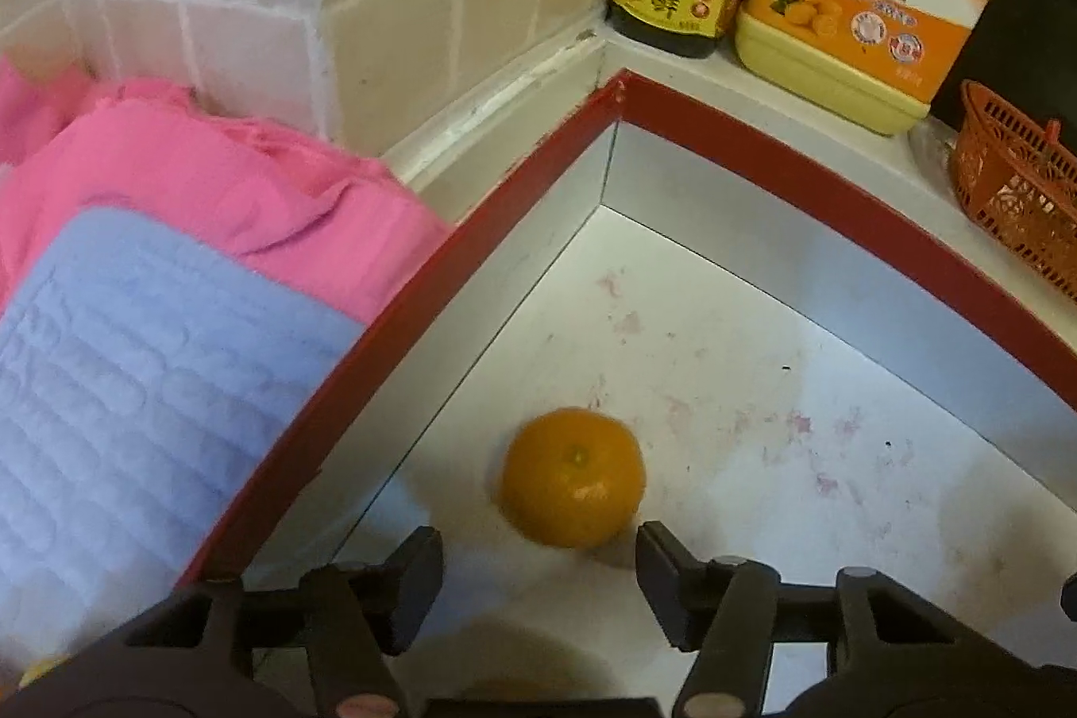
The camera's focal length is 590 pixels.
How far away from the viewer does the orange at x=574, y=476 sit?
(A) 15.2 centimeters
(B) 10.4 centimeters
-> (A)
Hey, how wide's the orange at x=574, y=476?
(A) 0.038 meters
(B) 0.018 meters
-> (A)
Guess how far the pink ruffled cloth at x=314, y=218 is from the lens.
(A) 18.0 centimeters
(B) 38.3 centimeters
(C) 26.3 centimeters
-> (A)
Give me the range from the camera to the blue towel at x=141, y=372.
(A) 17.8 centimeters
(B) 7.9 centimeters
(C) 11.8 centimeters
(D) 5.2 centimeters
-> (A)
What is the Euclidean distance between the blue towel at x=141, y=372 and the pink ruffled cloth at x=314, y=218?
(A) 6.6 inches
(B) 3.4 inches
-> (B)
